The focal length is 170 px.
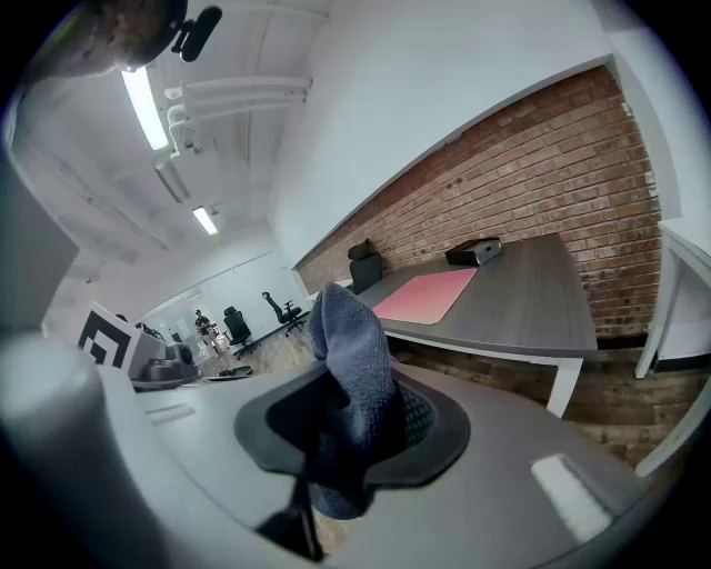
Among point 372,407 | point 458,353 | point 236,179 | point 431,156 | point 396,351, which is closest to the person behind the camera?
point 372,407

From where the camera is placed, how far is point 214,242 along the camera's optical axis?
3.496 metres

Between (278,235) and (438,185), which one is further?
(278,235)

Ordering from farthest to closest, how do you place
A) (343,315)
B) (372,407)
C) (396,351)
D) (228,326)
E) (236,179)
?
(228,326) > (236,179) > (396,351) > (343,315) > (372,407)

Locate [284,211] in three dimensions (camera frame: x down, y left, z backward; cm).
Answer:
(-125.9, 136.1, -289.3)

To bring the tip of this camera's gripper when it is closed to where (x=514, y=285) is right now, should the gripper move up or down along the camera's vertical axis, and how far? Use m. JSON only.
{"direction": "up", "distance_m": 0.033}

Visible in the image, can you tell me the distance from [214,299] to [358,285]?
399.3cm

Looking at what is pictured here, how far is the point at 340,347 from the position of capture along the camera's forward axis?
0.292ft

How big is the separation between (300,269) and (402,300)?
388.5 centimetres

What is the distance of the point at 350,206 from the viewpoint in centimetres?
150.8

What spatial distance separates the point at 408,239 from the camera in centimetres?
134.2

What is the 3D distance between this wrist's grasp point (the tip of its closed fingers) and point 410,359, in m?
1.555

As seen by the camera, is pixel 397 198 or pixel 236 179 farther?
pixel 236 179

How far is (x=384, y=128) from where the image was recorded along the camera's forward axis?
0.876 metres

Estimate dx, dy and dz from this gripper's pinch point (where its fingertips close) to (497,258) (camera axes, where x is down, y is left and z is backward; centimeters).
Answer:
(-15.4, -69.0, -57.9)

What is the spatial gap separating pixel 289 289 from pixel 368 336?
464.6 cm

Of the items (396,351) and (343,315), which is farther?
(396,351)

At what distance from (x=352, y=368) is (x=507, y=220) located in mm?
1123

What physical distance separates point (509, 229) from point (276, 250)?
15.218 ft

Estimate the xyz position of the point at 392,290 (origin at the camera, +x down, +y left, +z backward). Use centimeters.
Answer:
(7.1, -21.2, -100.5)

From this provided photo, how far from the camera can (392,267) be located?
1627 mm

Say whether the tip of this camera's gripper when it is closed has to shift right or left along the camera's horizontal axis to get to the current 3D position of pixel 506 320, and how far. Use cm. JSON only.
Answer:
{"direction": "right", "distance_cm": 37.8}

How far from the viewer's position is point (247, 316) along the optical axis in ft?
12.581

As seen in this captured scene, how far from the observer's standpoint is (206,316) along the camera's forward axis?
338.7cm

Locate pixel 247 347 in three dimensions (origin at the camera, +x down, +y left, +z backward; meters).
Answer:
(1.770, 2.855, -3.729)

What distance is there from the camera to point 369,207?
1517 mm

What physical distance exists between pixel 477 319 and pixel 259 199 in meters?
4.192
